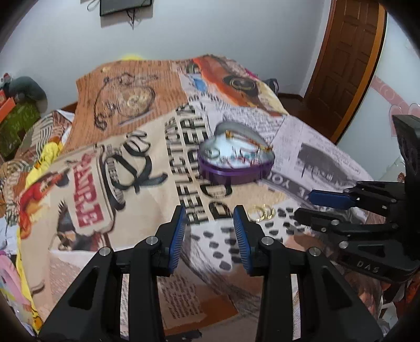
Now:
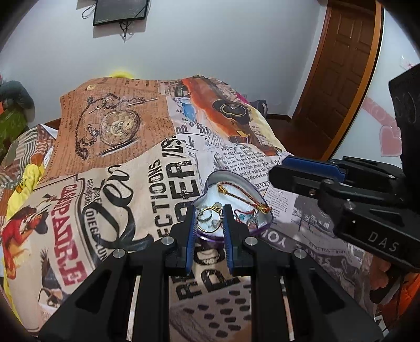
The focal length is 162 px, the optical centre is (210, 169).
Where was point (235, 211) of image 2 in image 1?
[240, 151]
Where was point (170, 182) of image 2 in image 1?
[183, 133]
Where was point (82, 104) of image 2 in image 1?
[98, 84]
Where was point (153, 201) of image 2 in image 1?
[168, 147]
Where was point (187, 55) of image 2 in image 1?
[196, 37]
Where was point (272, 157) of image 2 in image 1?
[276, 118]
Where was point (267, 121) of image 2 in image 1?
[278, 97]
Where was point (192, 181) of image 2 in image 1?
[203, 133]
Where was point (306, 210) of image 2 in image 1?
[309, 161]
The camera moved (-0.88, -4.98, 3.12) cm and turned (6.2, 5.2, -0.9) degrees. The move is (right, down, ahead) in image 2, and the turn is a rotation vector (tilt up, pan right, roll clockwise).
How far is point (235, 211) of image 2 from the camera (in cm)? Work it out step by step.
Match in image 1: (240, 151)
Lens distortion: small
Corrected for the turn = (240, 151) rotated by (-6.2, -5.2, 0.9) degrees = (225, 169)
Shift in y = 169 - 211 = -42 px
Pixels from centre = 169 - 169 = 0 px
Depth = (focal length * move down - pixels from centre * move ahead) / shift = (162 * (-4.98) - 0 * 3.12) / (-42) = (-806.76 - 0) / (-42) = -806.76 / (-42) = 19.2 cm
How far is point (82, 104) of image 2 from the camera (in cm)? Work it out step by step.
Match in image 1: (98, 84)
Lens distortion: too large to triangulate
Depth by eye ≈ 35.6 cm
